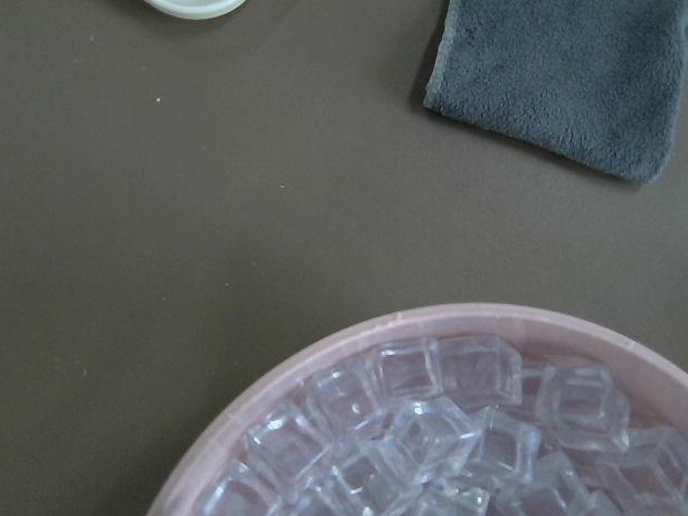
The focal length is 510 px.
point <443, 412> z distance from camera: 6.9 inches
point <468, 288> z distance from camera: 9.7 inches
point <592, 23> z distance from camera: 10.2 inches
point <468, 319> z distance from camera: 5.9 inches
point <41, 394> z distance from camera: 9.0 inches
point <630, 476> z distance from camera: 6.6 inches
